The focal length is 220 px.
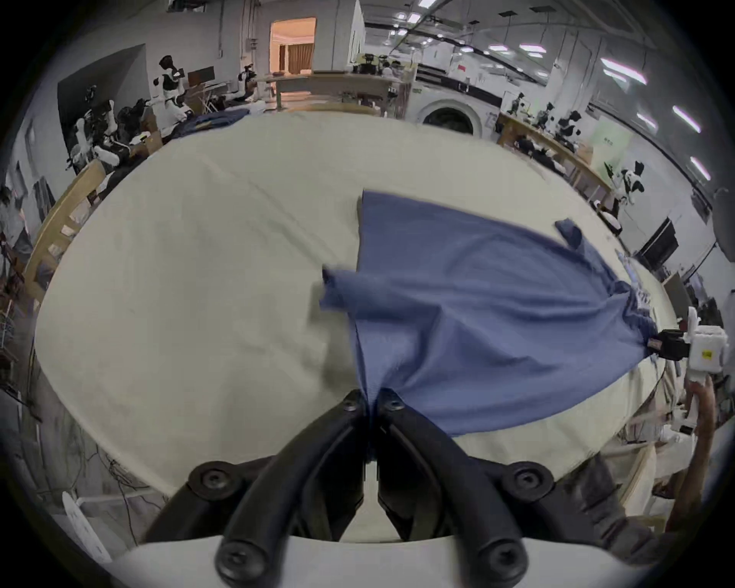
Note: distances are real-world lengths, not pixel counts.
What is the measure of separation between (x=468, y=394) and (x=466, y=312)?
7.8 centimetres

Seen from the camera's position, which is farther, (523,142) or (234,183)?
(523,142)

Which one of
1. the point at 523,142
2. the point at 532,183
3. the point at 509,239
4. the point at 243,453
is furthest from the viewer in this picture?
the point at 523,142

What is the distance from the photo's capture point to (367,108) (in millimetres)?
1322

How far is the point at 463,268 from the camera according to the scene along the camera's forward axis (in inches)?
9.02

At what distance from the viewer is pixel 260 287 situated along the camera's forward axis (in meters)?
0.204

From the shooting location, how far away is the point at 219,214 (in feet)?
0.834

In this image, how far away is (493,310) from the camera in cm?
20.0

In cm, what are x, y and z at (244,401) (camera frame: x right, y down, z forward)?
(-10.0, 8.7, 14.6)

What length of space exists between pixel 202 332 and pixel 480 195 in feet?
1.651

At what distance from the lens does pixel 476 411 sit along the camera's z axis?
0.472 feet

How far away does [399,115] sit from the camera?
1085 mm

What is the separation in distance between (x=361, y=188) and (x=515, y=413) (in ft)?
1.163

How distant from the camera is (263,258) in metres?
0.223

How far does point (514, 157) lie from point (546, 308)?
89.7cm

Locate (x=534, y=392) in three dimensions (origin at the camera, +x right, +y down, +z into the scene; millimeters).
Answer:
(158, 93, 154)

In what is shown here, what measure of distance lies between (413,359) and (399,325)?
3.1 centimetres

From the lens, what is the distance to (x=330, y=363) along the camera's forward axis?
175 millimetres

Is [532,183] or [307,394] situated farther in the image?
[532,183]

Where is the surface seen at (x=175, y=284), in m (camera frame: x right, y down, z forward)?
(-0.224, -0.012, 0.189)

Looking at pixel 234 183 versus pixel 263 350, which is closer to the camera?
pixel 263 350

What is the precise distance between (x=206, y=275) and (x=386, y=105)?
1.682m

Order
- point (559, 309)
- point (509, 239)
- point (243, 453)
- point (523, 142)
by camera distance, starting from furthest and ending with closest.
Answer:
point (523, 142) > point (509, 239) > point (559, 309) > point (243, 453)
